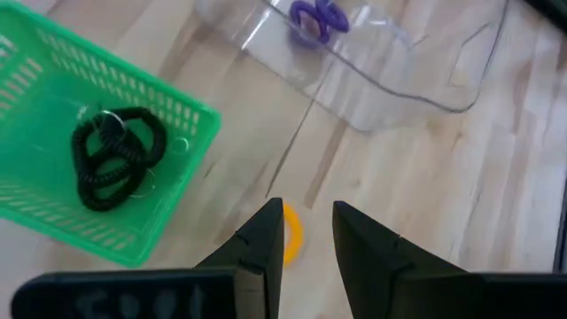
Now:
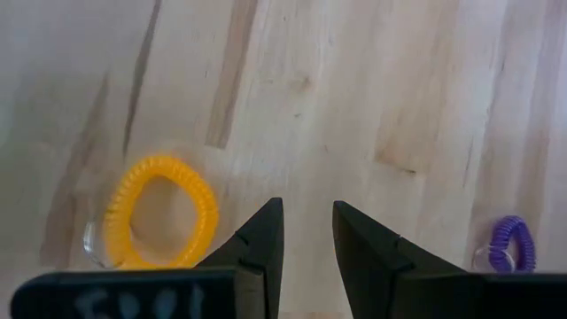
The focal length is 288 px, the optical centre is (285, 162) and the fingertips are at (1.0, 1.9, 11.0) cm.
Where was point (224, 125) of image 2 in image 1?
[313, 196]
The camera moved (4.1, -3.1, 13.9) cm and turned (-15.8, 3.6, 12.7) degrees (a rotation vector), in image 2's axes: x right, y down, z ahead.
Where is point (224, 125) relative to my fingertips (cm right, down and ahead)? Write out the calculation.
Same point in image 1: (313, 196)
Lens distortion: small
Corrected for the turn = (313, 196) rotated by (15.8, -3.6, -12.7) degrees = (293, 112)
Disparity in x = 293 - 224 = 69 px
Pixels from centre = 293 - 285 = 8 px
Depth = (focal length × move right - pixels from centre × move ahead) / disparity = (288 × 4.1 - 8 × 13.9) / 69 = (1180.8 - 111.2) / 69 = 1069.6 / 69 = 15.5 cm
Right of the camera = (x - centre x) × depth / focal length = (224 - 285) × 15.5 / 288 = -3.3 cm
Down from the camera = (y - centre y) × depth / focal length = (125 - 162) × 15.5 / 288 = -2.0 cm
From the fingertips = (right, down, depth) - fingertips = (-3.3, -2.0, 15.5) - (1.0, 1.9, 11.0) = (-4.3, -3.9, 4.5) cm
Would closing now pinch that exact spot? no
